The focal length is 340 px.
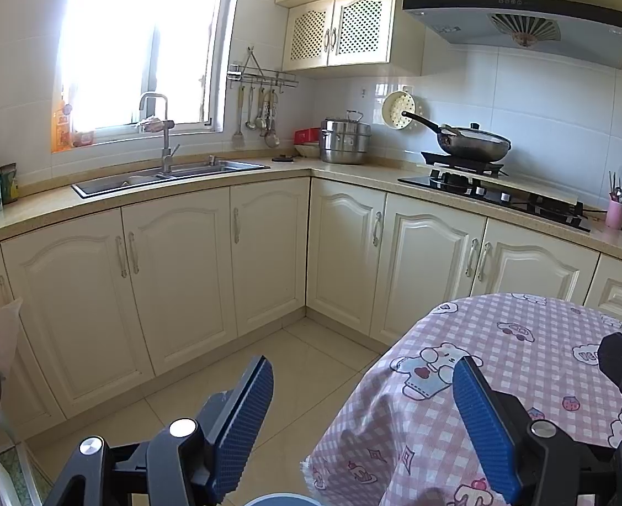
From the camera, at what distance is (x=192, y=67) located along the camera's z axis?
1639 millimetres

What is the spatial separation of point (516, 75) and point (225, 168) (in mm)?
1457

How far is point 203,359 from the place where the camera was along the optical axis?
1.379 meters

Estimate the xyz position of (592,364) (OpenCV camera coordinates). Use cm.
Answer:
(42.7, 16.8, 37.0)

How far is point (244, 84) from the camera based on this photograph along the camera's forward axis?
5.761ft

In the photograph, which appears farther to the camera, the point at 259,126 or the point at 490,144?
the point at 259,126

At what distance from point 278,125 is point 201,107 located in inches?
19.60

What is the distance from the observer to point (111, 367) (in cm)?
104.7

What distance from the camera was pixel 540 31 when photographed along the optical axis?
95.2 cm

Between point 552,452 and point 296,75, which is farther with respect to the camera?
point 296,75

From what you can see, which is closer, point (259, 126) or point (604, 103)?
point (604, 103)

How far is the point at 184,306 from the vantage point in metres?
1.244

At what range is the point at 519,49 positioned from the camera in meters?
1.211

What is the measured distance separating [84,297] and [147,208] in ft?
1.181

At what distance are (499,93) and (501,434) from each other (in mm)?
1754

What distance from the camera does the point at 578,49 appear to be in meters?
0.949

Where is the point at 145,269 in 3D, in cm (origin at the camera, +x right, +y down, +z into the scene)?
(-57.4, 4.9, 108.4)

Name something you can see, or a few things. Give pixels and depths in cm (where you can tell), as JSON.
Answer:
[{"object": "sink", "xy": [177, 173]}, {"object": "round table", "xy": [517, 358], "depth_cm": 40.4}]
